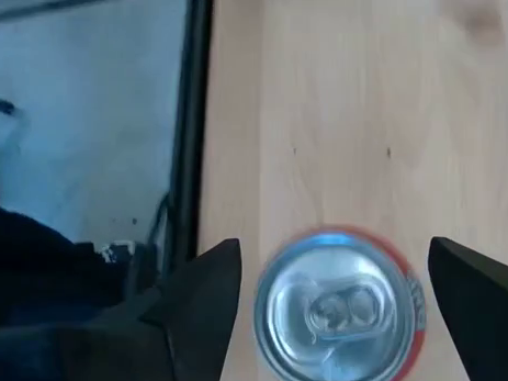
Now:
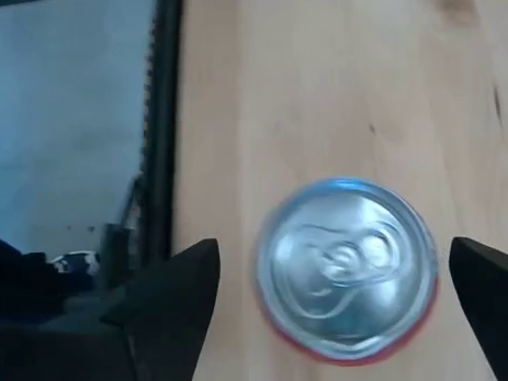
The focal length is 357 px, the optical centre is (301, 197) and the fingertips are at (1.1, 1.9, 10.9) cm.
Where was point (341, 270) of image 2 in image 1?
[328, 323]
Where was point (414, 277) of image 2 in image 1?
[396, 332]
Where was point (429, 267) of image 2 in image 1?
[413, 323]
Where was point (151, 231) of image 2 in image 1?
[178, 242]
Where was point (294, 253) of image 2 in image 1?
[289, 301]
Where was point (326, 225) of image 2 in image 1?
[319, 279]
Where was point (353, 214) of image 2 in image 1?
[345, 270]
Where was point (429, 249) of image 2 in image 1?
[412, 308]
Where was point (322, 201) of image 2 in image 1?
[317, 254]
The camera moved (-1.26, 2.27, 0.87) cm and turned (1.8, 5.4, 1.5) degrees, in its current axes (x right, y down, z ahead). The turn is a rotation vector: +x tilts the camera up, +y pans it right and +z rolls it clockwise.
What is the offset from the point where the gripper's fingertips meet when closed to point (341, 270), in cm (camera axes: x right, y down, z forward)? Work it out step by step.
Same point in image 1: (328, 323)
Lens distortion: small
With the camera's turn undone = (328, 323) rotated by (-1.8, -5.4, -1.5) degrees = (298, 335)
Disparity in y = 335 - 270 = 65 px
Pixels from centre = 335 - 197 = 138 px
Depth = (focal length × move down - pixels from centre × move ahead) / disparity = (357 × 2.27 - 138 × 0.87) / 65 = (810.39 - 120.06) / 65 = 690.33 / 65 = 10.6 cm
Right of the camera = (x - centre x) × depth / focal length = (341 - 301) × 10.6 / 357 = 1.2 cm
Down from the camera = (y - centre y) × depth / focal length = (270 - 197) × 10.6 / 357 = 2.2 cm
From the fingertips = (right, down, depth) - fingertips = (1.2, 2.2, 10.6) - (1.1, 1.9, 10.9) = (0.1, 0.3, -0.3) cm
Between the fingers? yes
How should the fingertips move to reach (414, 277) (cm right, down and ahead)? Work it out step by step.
Same point in image 1: (396, 332)
Lens distortion: small
With the camera's turn undone = (396, 332) rotated by (-1.8, -5.4, -1.5) degrees = (365, 340)
Disparity in y = 340 - 277 = 63 px
Pixels from centre = 340 - 197 = 143 px
Depth = (focal length × move down - pixels from centre × move ahead) / disparity = (357 × 2.27 - 143 × 0.87) / 63 = (810.39 - 124.41) / 63 = 685.98 / 63 = 10.9 cm
Right of the camera = (x - centre x) × depth / focal length = (414 - 301) × 10.9 / 357 = 3.5 cm
Down from the camera = (y - centre y) × depth / focal length = (277 - 197) × 10.9 / 357 = 2.4 cm
From the fingertips = (right, down, depth) - fingertips = (3.5, 2.4, 10.9) - (1.1, 1.9, 10.9) = (2.4, 0.5, 0.0) cm
Between the fingers? maybe
